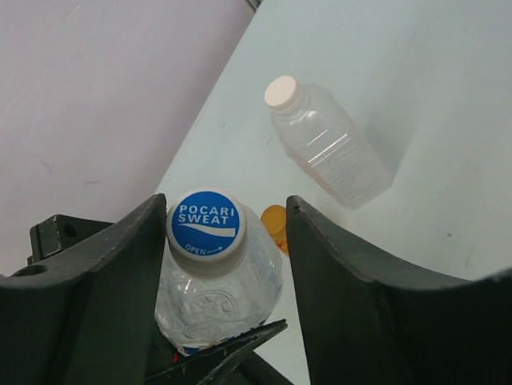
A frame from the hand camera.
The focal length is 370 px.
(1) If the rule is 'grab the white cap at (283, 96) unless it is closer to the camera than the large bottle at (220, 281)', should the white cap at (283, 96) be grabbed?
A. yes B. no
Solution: A
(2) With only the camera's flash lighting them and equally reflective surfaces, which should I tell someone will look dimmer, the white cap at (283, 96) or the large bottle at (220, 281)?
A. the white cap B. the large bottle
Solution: A
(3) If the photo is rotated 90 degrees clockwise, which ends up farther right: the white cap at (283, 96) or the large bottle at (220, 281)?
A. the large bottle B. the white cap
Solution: B
